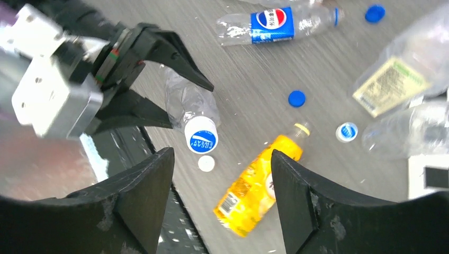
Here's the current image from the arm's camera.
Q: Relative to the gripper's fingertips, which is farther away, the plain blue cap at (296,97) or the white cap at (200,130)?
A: The plain blue cap
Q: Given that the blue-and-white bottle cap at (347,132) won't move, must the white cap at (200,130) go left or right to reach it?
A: Right
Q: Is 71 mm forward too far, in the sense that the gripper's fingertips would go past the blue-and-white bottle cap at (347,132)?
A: No
